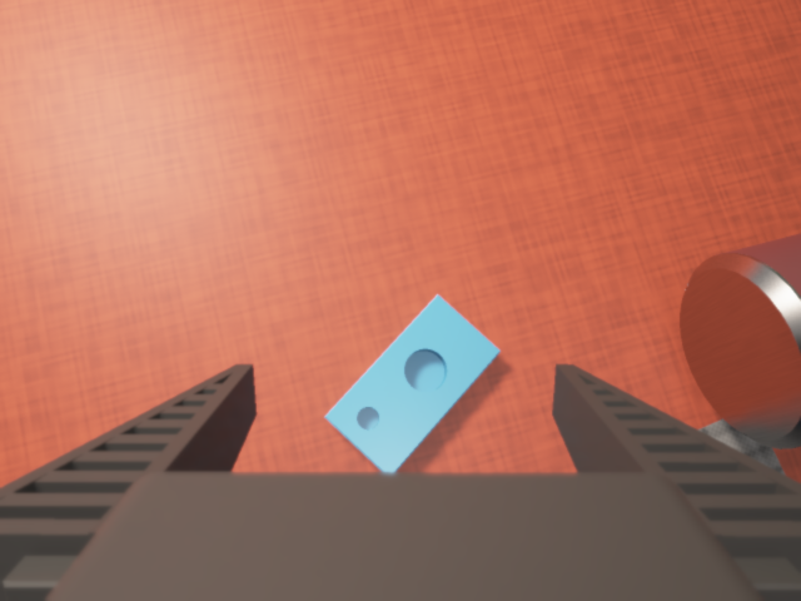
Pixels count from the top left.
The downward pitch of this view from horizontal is 78°.
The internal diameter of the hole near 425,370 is 1.6 cm.
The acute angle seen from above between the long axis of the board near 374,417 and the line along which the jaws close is 48°.
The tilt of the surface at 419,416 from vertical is 90°.
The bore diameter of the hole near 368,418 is 0.8 cm.
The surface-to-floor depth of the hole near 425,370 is 0.7 cm.
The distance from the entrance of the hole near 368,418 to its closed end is 0.6 cm.
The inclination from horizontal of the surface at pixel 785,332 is 89°.
